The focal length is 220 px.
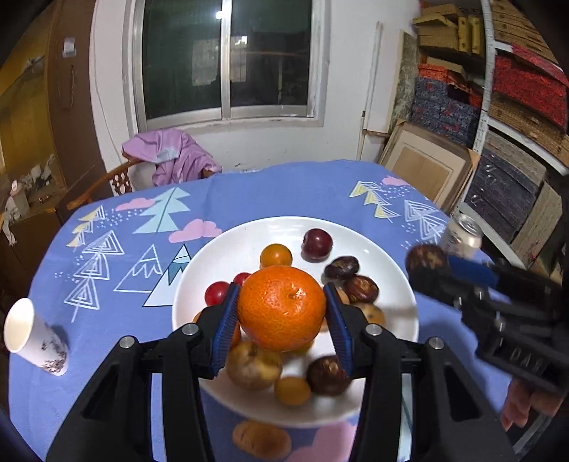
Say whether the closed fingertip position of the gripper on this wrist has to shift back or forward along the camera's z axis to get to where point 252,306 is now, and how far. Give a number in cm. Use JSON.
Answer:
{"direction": "back", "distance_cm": 3.4}

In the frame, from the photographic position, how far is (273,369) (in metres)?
0.144

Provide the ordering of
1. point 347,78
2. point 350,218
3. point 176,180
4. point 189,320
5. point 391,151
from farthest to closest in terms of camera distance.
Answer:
point 391,151
point 347,78
point 176,180
point 350,218
point 189,320

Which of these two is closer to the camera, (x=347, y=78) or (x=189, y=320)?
(x=189, y=320)

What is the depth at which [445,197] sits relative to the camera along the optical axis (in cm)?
90.8

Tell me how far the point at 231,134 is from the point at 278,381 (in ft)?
4.091

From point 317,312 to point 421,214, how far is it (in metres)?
0.409

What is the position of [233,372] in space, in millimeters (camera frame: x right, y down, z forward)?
(-36, 105, 140)

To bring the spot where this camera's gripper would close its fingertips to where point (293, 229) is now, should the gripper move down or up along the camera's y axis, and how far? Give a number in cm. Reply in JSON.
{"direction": "up", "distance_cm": 4.2}

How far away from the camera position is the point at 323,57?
3.256ft

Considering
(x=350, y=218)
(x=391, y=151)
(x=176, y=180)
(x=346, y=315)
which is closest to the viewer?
(x=346, y=315)

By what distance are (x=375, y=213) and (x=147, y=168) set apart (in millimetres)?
1220

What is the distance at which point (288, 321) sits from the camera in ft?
0.303

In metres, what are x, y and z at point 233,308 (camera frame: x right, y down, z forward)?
(-0.023, 0.037, 0.103)

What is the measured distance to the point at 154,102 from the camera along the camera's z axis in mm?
993

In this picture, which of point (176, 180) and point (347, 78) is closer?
point (176, 180)

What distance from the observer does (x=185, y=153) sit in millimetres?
835

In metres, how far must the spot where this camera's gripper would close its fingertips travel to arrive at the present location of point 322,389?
0.097

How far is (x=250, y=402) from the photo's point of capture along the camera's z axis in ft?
0.437

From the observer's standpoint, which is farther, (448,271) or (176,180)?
(176,180)

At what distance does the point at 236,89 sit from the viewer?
107.3 centimetres

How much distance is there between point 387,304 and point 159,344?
23.6 centimetres

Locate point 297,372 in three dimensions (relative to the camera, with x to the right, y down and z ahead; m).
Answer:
(0.015, 0.128, 0.173)

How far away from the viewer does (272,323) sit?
0.303 ft

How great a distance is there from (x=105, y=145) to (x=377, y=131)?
1.763m

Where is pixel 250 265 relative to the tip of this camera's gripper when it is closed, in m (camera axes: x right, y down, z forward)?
(-0.039, 0.005, 0.143)

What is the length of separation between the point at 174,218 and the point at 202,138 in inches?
37.71
